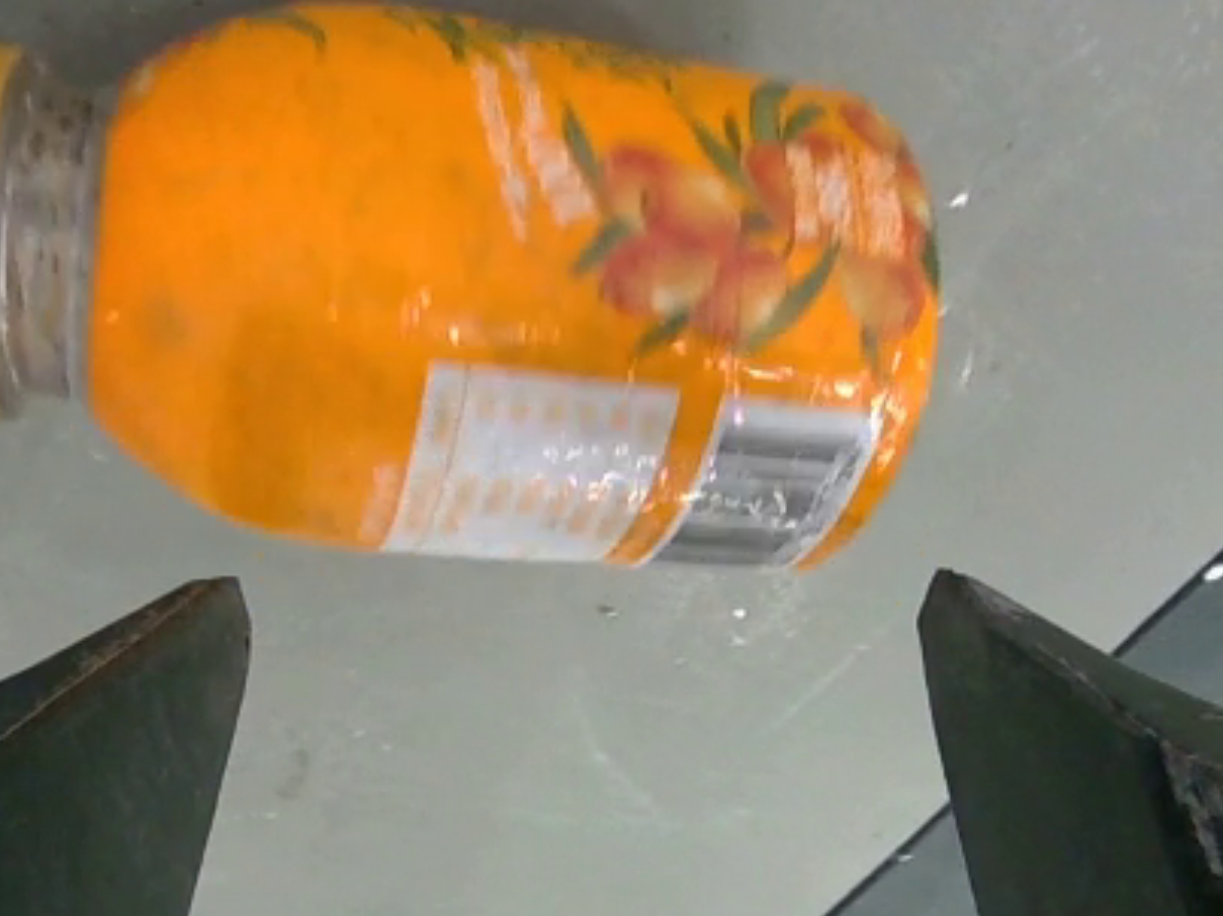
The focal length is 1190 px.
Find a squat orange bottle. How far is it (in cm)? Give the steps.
Pixel: (405, 280)
Edges: (337, 545), (410, 10)
Size in pixels = √((410 − 337)² + (545 − 10)²) = 540 px
True size ≈ 6.0 cm
Depth = focal length × true size ÷ size in pixels = 1190 × 6.0 ÷ 540 = 13.2 cm
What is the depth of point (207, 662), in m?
0.129
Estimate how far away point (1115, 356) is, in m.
0.231
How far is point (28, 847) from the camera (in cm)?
9.1
